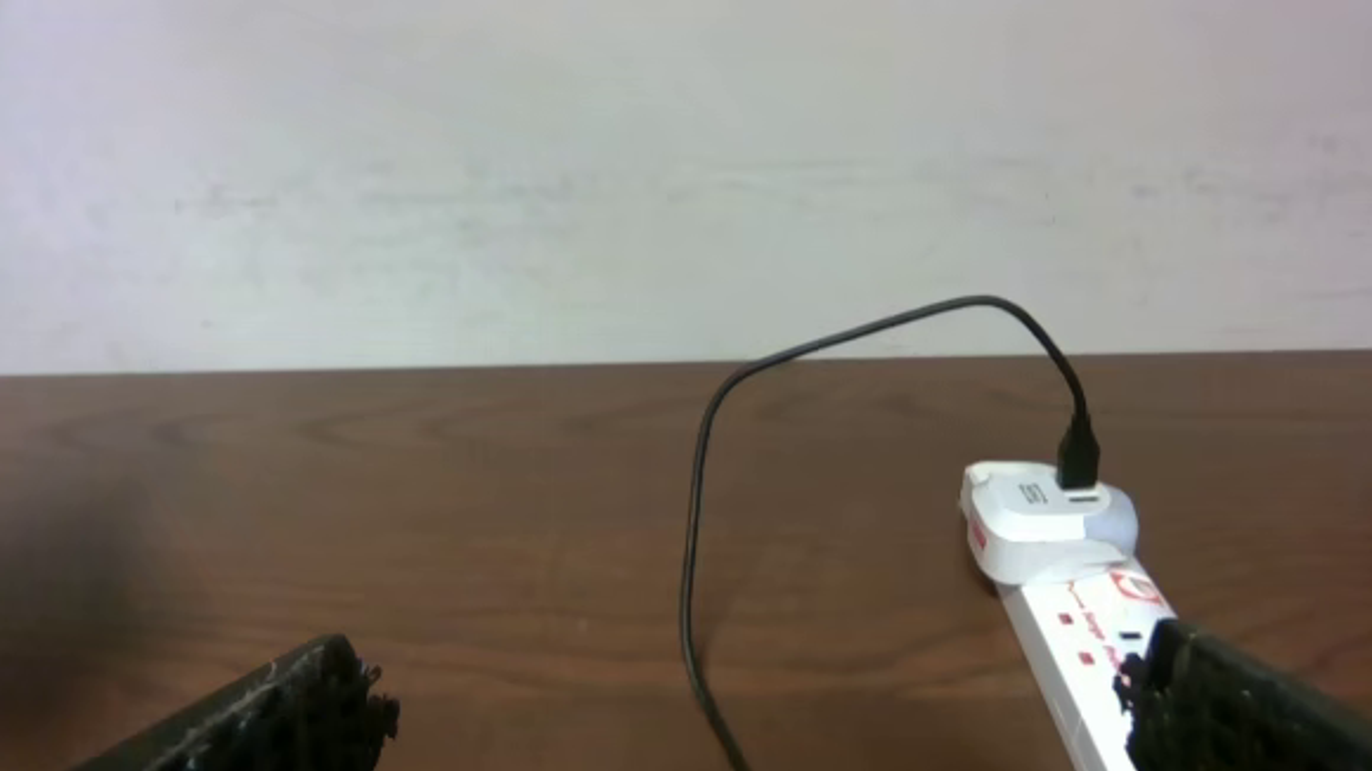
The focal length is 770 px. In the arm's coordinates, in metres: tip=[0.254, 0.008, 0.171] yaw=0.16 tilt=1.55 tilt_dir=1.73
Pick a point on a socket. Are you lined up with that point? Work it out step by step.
Socket: pixel (1072, 616)
Where the gripper would land if lowered vertically: below the picture
Gap right in the picture ≈ 0.131 m
Gap up in the picture ≈ 0.183 m
Picture right, in the arm's axes = (cos(yaw), sin(yaw)) = (cos(0.16), sin(0.16)) = (0.987, 0.159)
Picture up, in the arm's axes = (-sin(yaw), cos(yaw)) = (-0.159, 0.987)
Move = gap right · picture right + gap up · picture up = 0.131 · (0.987, 0.159) + 0.183 · (-0.159, 0.987) = (0.100, 0.201) m
New position = tip + move = (0.254, 0.008) + (0.100, 0.201) = (0.354, 0.209) m
Distance to move = √(0.100² + 0.201²) = 0.225 m
Lined up (within 0.02 m)? 0.225 ≥ 0.02, so no
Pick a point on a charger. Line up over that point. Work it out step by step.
Charger: pixel (1020, 523)
Where the gripper would land if lowered vertically: below the picture
Gap right in the picture ≈ 0.115 m
Gap up in the picture ≈ 0.210 m
Picture right, in the arm's axes = (cos(yaw), sin(yaw)) = (cos(0.16), sin(0.16)) = (0.987, 0.159)
Picture up, in the arm's axes = (-sin(yaw), cos(yaw)) = (-0.159, 0.987)
Move = gap right · picture right + gap up · picture up = 0.115 · (0.987, 0.159) + 0.210 · (-0.159, 0.987) = (0.080, 0.226) m
New position = tip + move = (0.254, 0.008) + (0.080, 0.226) = (0.334, 0.234) m
Distance to move = √(0.080² + 0.226²) = 0.240 m
Lined up before moving (within 0.02 m)? 0.240 ≥ 0.02, so no
